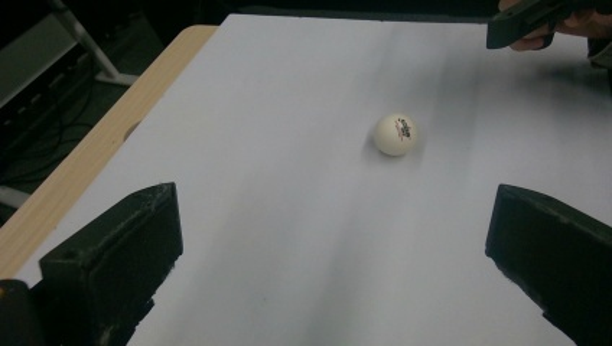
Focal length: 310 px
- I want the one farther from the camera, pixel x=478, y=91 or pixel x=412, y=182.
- Pixel x=478, y=91
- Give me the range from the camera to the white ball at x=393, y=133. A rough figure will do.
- 28 cm
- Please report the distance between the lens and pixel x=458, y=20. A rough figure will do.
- 42 cm
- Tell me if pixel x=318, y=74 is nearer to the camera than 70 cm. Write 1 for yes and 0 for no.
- 1
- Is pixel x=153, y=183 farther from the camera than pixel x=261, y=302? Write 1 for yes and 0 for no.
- 1
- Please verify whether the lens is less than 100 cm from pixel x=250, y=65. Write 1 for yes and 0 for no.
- 1
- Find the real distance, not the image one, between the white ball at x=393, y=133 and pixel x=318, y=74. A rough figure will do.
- 16 cm
